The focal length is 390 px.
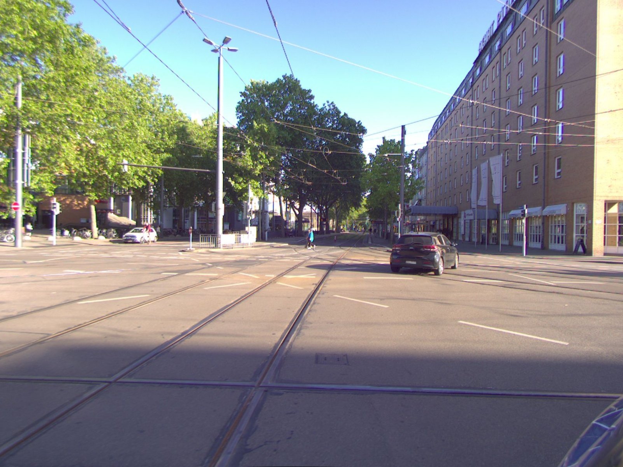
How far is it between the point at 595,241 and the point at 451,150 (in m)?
47.0

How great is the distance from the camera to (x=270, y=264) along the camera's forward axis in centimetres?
1433

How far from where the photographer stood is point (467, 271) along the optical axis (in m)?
14.0

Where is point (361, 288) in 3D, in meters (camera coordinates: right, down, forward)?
(1.19, 1.26, 9.29)

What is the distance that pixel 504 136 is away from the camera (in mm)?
45746

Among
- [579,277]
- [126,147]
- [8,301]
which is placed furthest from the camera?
[126,147]

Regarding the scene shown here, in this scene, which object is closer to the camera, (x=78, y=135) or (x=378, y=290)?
(x=378, y=290)

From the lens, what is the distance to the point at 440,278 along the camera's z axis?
454 inches

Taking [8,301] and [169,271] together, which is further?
[169,271]

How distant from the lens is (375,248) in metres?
27.6

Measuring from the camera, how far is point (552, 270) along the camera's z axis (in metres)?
14.7

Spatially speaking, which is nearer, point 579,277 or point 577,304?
point 577,304

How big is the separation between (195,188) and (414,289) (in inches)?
2289

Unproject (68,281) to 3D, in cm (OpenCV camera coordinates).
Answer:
(-590, 112, 914)

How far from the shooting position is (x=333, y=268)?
13.7 metres

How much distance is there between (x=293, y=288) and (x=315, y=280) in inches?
57.1

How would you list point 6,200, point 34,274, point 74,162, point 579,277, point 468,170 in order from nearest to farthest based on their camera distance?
point 34,274
point 579,277
point 6,200
point 74,162
point 468,170

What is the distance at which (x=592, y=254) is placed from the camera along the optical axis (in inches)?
1060

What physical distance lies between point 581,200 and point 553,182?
13.7 ft

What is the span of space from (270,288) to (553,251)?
2802cm

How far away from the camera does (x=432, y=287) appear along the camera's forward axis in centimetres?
979

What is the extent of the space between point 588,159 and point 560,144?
4.64 metres

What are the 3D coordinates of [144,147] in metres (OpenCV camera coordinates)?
(-17.92, -8.89, 40.56)
